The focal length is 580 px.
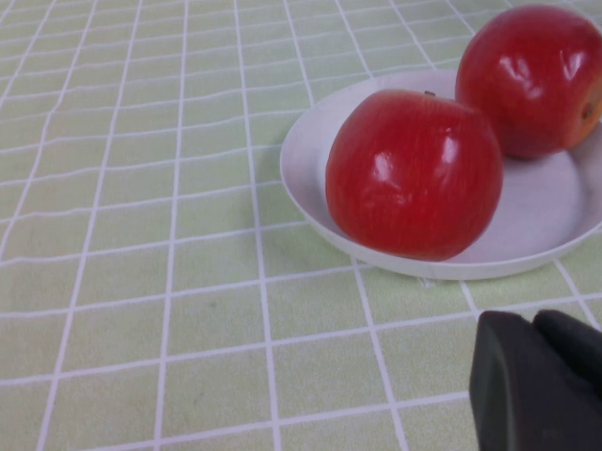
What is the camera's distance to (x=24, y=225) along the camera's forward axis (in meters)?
0.344

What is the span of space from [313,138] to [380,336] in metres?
0.146

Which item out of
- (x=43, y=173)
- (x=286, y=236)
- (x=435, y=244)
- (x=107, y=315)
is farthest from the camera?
(x=43, y=173)

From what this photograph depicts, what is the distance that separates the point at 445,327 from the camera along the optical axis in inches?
10.29

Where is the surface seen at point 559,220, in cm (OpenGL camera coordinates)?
(13.2, 0.2, -30.1)

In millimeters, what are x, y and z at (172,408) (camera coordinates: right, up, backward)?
(-54, -77, -244)

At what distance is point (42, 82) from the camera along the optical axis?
1.583 ft

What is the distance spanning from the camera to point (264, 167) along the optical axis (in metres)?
0.365

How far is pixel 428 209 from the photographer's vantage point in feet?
0.803

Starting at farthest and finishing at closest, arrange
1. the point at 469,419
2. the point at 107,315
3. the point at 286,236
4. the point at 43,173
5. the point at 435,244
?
the point at 43,173 → the point at 286,236 → the point at 107,315 → the point at 435,244 → the point at 469,419

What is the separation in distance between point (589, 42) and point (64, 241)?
0.295 meters

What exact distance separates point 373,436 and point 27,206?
0.832ft

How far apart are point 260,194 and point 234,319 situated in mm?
94

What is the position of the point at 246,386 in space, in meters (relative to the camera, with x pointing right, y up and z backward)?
(-0.023, -0.069, -0.248)

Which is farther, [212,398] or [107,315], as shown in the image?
[107,315]

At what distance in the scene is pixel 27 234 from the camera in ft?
1.106

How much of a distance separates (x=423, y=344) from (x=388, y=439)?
48 mm

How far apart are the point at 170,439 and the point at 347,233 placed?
118 millimetres

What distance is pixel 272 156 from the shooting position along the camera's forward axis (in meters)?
0.373

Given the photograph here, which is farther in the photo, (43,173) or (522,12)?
(43,173)

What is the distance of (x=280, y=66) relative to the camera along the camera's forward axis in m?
0.465

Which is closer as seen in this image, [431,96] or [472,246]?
[431,96]

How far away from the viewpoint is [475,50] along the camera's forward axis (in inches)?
12.38
